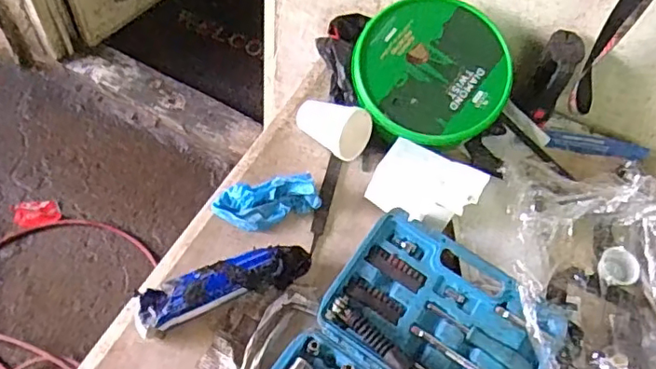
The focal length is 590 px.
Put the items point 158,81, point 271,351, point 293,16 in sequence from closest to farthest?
1. point 271,351
2. point 293,16
3. point 158,81

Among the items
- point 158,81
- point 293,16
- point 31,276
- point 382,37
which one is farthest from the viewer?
point 158,81

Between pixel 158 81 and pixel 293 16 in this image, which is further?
pixel 158 81

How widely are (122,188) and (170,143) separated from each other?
0.623 feet

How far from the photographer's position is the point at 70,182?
5.542ft

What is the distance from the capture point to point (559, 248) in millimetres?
813

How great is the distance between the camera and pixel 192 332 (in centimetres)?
74.2

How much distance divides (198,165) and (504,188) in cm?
105.3

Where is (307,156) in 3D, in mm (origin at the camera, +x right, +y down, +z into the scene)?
(-32, -43, 898)

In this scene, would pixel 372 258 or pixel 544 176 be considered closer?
pixel 372 258

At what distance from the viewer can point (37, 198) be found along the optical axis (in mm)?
1649

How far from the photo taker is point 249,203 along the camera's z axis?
82.4 centimetres

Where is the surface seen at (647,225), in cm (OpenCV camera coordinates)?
(43.1, 5.6, 79.3)

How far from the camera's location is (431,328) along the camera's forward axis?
0.75m

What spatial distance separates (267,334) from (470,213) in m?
0.34

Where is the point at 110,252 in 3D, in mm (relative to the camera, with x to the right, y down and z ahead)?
(-584, 181, 1576)

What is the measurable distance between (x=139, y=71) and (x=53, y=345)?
0.84m

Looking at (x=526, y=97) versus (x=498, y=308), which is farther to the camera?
(x=526, y=97)

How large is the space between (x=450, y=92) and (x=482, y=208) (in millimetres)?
175

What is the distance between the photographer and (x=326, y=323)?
0.74 m

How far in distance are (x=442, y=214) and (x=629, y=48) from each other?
14.64 inches

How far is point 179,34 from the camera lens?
6.424 ft

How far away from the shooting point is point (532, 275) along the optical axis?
753mm
